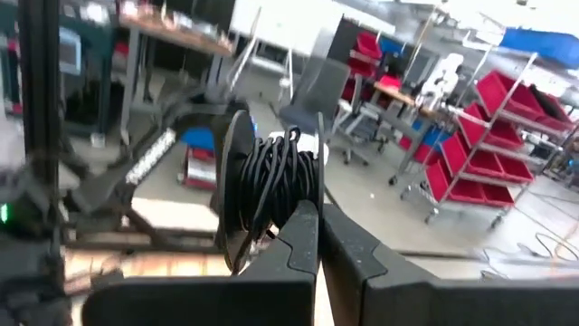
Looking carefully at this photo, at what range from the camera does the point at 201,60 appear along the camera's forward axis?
3088 millimetres

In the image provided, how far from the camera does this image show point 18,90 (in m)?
2.001

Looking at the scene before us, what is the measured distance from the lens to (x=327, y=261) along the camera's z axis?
87 mm

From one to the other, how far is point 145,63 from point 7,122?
3.776 ft

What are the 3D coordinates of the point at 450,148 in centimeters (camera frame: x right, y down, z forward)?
(166.0, -16.1, 302.3)

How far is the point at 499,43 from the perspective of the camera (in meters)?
2.750

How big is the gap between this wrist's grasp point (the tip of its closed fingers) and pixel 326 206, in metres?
0.009

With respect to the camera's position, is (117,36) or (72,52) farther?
(117,36)

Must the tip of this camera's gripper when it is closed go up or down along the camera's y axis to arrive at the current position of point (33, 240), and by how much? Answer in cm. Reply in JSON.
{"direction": "down", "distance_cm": 7.1}

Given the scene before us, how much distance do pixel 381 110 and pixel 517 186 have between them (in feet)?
5.869

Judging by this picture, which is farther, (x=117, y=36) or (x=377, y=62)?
(x=377, y=62)

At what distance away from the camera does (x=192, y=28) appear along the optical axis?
2.231 meters

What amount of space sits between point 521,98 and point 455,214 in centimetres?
146.1

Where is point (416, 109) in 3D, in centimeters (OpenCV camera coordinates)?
(145.6, -64.1, 338.4)

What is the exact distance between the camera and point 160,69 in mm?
3177

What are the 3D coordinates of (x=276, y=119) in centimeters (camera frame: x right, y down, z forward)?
(-21.8, -67.6, 438.0)

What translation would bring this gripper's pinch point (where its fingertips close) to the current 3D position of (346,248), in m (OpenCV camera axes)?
(0.003, 0.002, -0.038)

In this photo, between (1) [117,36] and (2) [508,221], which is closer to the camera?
(1) [117,36]

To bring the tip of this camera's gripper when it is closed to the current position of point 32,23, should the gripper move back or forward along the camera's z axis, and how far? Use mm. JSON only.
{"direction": "forward", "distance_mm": 283}

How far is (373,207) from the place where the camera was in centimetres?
295.0

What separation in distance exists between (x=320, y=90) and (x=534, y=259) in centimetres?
292.5

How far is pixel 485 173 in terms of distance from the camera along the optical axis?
2.955 meters

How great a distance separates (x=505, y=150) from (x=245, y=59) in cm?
378.5

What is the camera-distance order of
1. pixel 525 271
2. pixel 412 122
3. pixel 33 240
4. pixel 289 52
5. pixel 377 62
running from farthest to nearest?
pixel 289 52 → pixel 377 62 → pixel 412 122 → pixel 525 271 → pixel 33 240

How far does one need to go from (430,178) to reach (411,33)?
3.013 meters

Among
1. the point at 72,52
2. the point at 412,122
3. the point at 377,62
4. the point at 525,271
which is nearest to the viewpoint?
the point at 72,52

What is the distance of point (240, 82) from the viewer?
5.126 metres
